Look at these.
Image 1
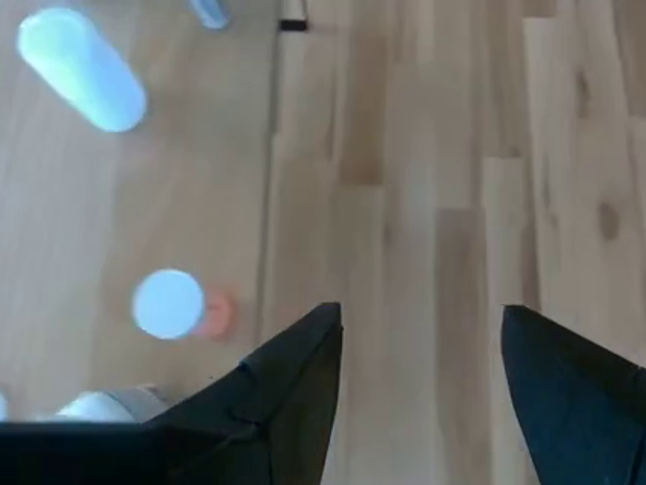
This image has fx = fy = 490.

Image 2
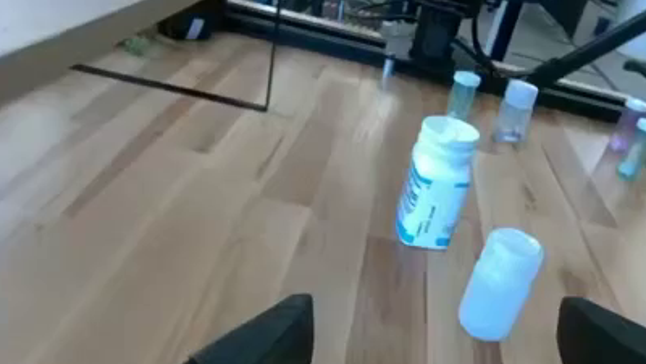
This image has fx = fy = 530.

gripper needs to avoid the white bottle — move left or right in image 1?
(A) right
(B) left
A
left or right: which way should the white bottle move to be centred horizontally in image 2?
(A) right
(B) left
B
